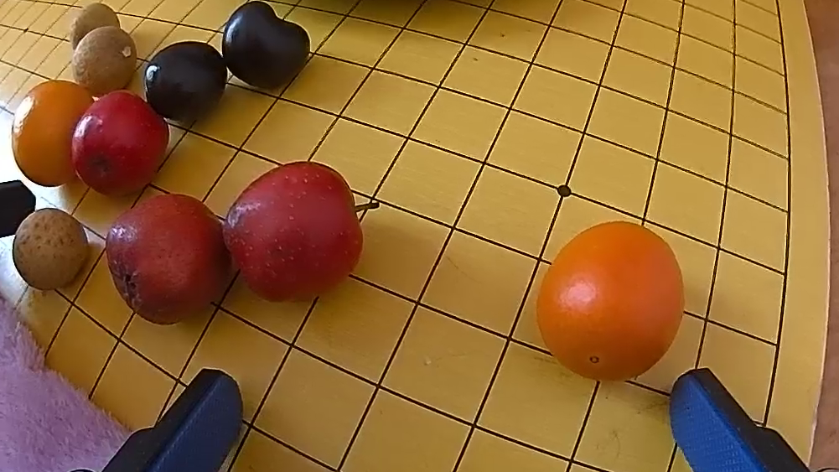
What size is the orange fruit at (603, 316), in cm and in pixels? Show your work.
True size ≈ 3.4 cm
Opposite edges: (573, 371), (651, 231)
Size in pixels = √((651 - 573)² + (371 - 231)²) = 160 px
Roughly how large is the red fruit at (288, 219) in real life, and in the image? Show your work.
True size ≈ 2.9 cm
Opposite edges: (265, 174), (324, 290)
Size in pixels = √((324 - 265)² + (290 - 174)²) = 130 px
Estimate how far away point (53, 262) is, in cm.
11.0
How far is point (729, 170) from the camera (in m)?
0.145
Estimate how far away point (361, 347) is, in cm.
11.9
